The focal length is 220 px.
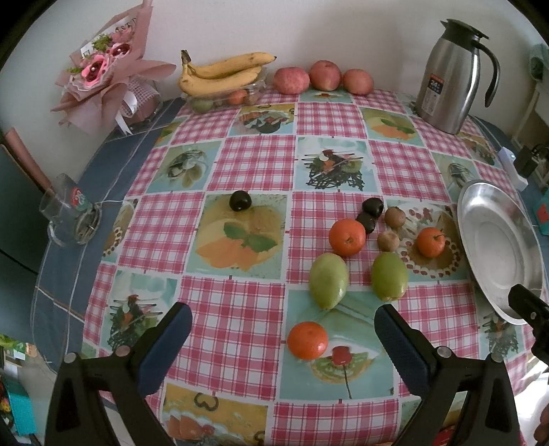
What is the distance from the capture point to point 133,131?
464mm

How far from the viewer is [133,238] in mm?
281

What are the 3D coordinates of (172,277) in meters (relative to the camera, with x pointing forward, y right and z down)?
(0.242, -0.125, 0.065)

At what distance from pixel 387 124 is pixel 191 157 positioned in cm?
37.0

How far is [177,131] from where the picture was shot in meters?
0.410

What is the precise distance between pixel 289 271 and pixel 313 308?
48 millimetres

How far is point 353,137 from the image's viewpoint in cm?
34.2

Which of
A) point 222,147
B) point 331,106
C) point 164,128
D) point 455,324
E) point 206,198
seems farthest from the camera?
point 164,128

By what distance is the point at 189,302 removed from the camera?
0.738 ft

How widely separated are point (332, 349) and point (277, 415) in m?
0.086

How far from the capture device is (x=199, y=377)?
17.4 cm

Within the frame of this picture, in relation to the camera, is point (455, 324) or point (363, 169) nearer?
point (455, 324)

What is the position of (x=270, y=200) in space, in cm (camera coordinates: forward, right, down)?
(28.7, -0.6, -2.9)

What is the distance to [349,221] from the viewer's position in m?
0.221

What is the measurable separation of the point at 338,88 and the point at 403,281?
18.85 inches

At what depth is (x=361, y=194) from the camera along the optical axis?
0.277m

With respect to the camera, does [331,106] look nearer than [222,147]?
No

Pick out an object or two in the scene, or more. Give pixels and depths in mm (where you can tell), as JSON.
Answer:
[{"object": "lone plum", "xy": [240, 200], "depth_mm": 267}, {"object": "steel thermos", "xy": [452, 77]}, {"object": "bouquet", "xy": [106, 64]}, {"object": "glass mug", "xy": [64, 211]}]
